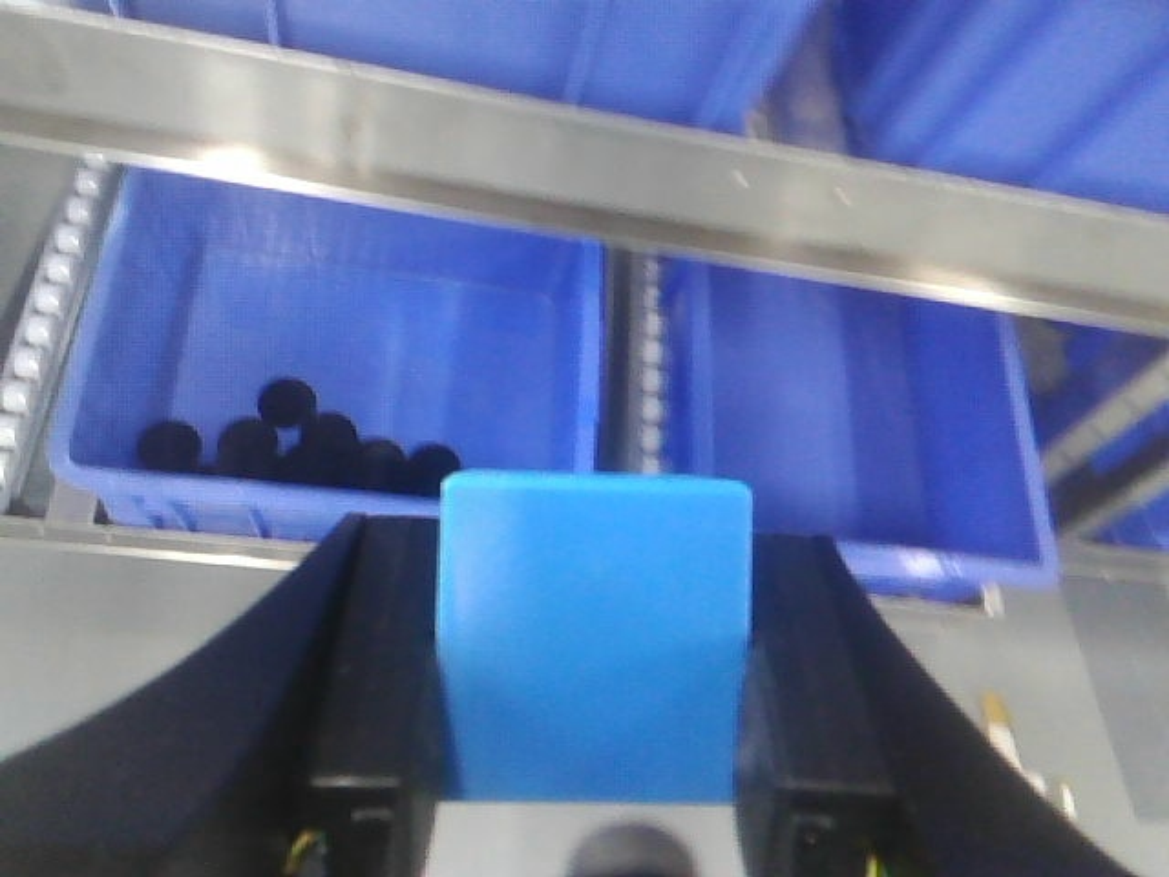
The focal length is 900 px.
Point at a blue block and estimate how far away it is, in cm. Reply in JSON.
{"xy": [594, 640], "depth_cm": 10.0}
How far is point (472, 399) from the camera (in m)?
0.97
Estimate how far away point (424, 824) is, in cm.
9.3
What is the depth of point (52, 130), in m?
0.47
